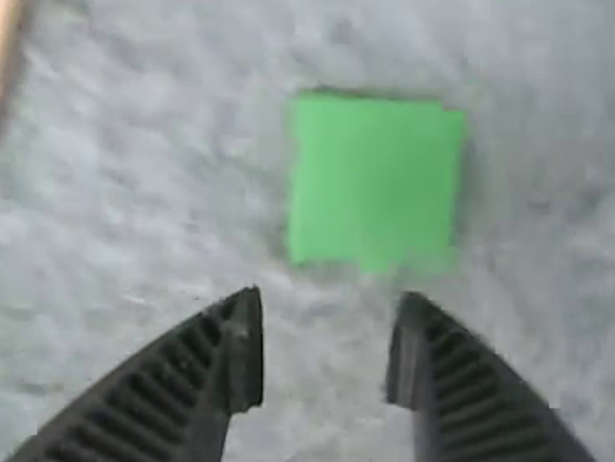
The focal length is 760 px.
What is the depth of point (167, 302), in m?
0.173
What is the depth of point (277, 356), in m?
0.178
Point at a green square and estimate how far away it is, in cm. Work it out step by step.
Pixel: (373, 181)
Edges: (365, 270), (381, 97)
Apparent size = sqrt((381 - 365)^2 + (270 - 97)^2) = 174 px
True size: about 4.0 cm
Distance = focal length * true size / apparent size = 760 * 4.0 / 174 = 17.5 cm
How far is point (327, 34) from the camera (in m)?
0.160
